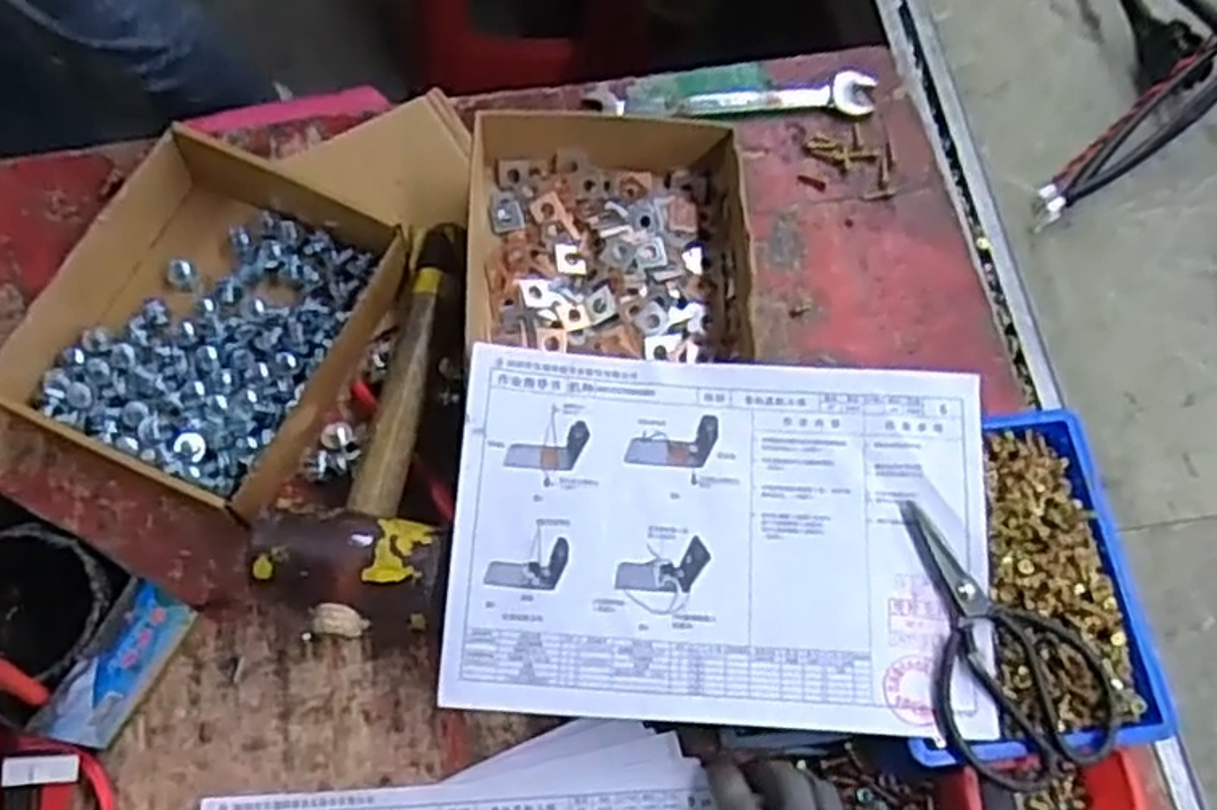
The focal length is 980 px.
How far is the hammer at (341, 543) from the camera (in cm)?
61.2
